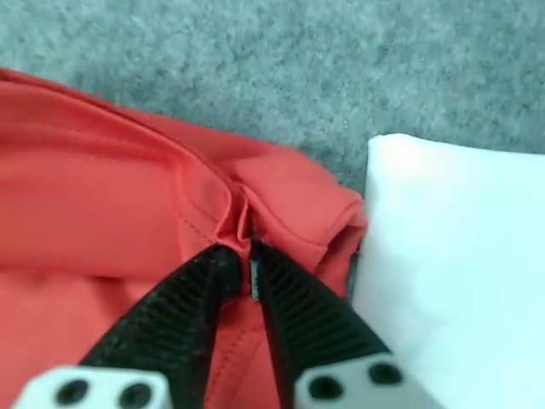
the folded white shirt located at x=451, y=256 distance from viewpoint (cm): 11.6
the surface at x=255, y=26 distance from viewpoint (cm): 12.6
the surface at x=270, y=46 distance from viewpoint (cm): 12.7
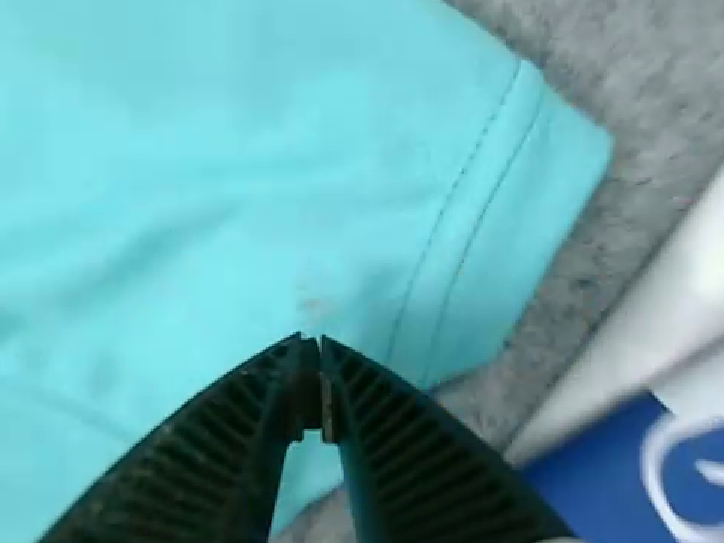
the teal shirt located at x=115, y=141 distance from viewpoint (cm): 14.2
the surface at x=609, y=359 distance from viewpoint (cm): 15.5
the surface at x=265, y=229 distance from viewpoint (cm): 14.8
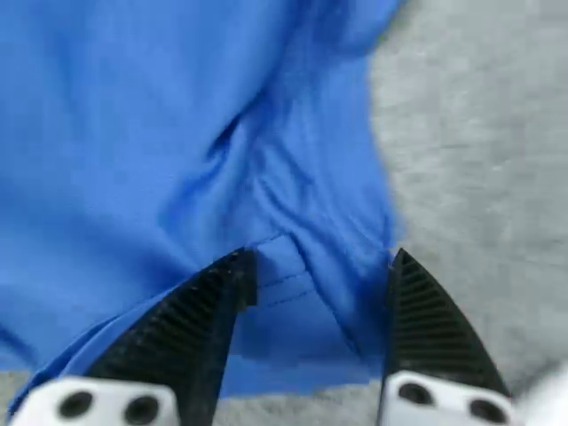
the surface at x=548, y=81 distance from viewpoint (cm): 12.8
the blue cloth located at x=177, y=133 distance from viewpoint (cm): 12.3
the surface at x=359, y=63 distance from viewpoint (cm): 12.4
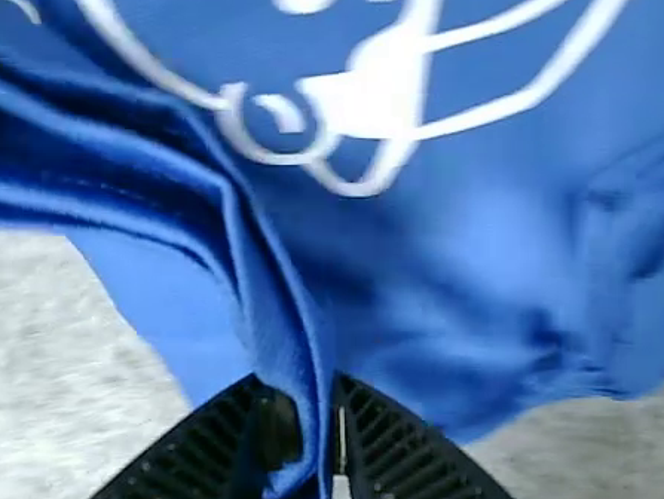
the blue shirt located at x=499, y=269 distance from viewpoint (cm): 18.9
the surface at x=635, y=184 distance from viewpoint (cm): 17.9
the surface at x=522, y=296 distance from viewpoint (cm): 19.1
